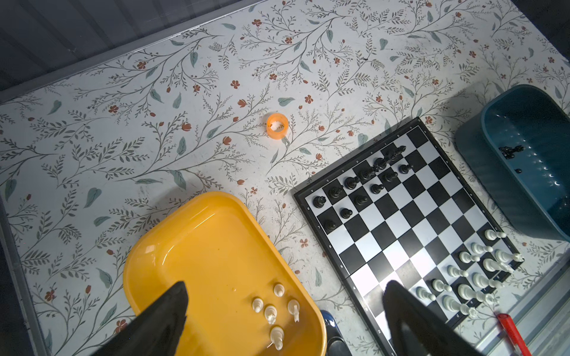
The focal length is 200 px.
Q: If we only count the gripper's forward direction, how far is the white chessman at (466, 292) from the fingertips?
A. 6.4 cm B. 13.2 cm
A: B. 13.2 cm
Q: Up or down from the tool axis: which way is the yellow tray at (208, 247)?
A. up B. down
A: B. down
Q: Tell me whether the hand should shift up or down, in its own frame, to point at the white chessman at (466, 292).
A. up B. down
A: B. down
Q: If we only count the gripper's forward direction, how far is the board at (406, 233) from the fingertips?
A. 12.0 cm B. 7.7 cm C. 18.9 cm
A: C. 18.9 cm
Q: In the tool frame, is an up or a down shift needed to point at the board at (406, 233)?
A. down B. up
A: A. down
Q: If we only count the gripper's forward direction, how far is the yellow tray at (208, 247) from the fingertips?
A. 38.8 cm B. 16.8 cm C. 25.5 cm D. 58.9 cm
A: B. 16.8 cm
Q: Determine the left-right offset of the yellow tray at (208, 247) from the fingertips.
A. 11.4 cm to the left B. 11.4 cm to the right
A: A. 11.4 cm to the left
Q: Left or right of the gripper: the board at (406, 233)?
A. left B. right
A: B. right
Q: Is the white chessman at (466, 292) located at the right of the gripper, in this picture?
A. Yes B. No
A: A. Yes
